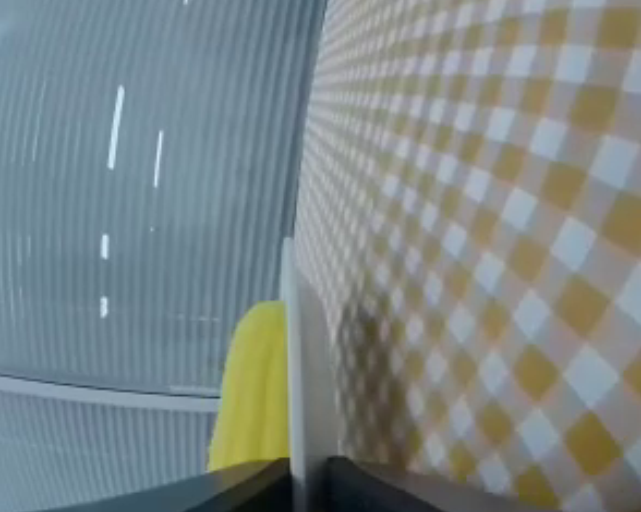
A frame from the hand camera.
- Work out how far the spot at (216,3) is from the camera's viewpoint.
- 0.509 metres
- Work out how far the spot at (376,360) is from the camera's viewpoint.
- 0.160 metres
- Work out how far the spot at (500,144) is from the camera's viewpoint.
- 0.092 metres
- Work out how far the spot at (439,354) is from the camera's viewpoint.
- 0.110 metres
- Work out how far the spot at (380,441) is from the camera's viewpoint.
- 0.140 metres
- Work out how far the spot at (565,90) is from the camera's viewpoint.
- 0.069 metres
